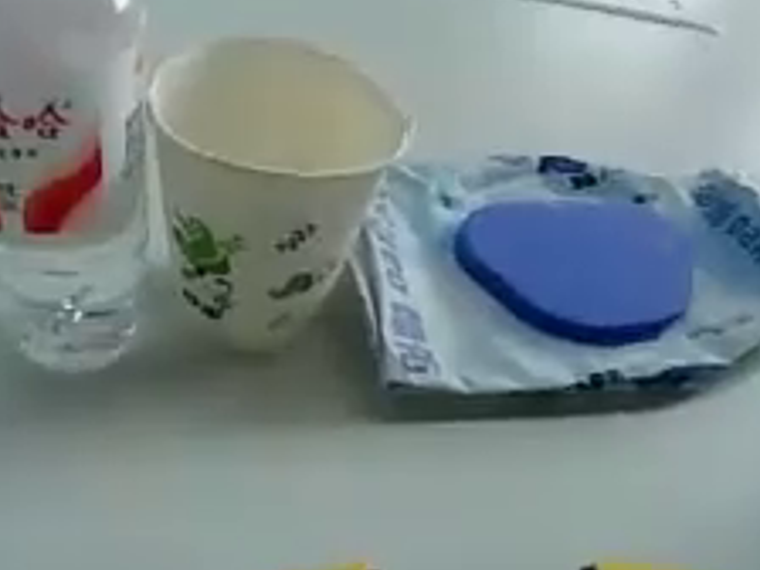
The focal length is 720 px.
Length of the paper cup at <276, 137> (longest side)? [millimetres]
87 millimeters
How far off is the paper cup at <276, 137> from whoever took this picture? [millimetres]
214 millimeters
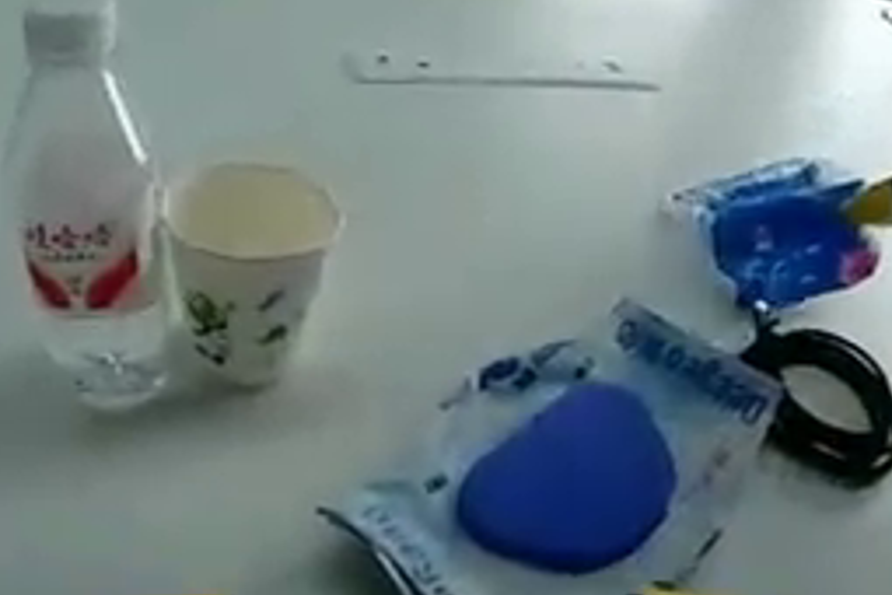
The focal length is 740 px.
How far off is the paper cup at <246, 225> from whoever took this picture? [millimetres]
313 millimeters
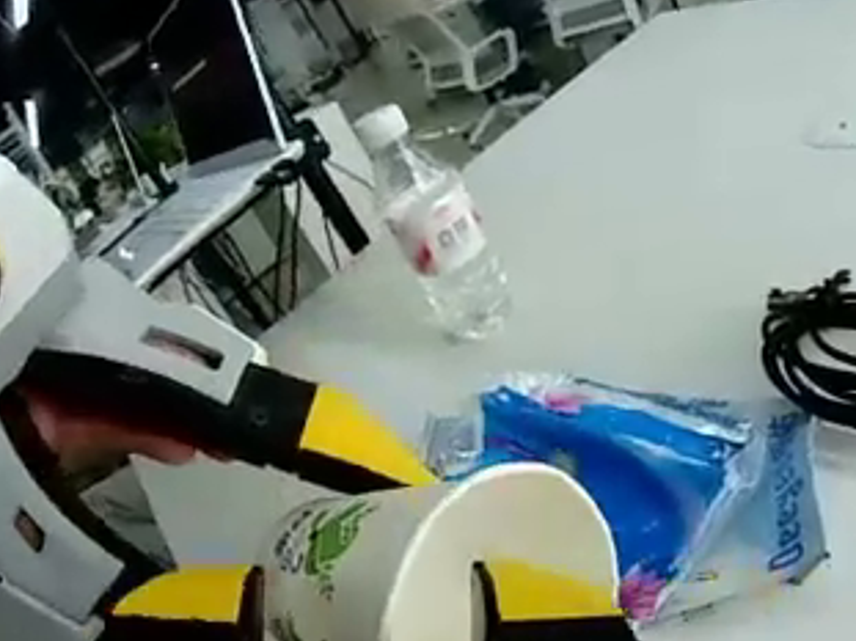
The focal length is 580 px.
How far off is the bottle at <425, 204> from whoever took this picture? [millimetres]
370 millimeters
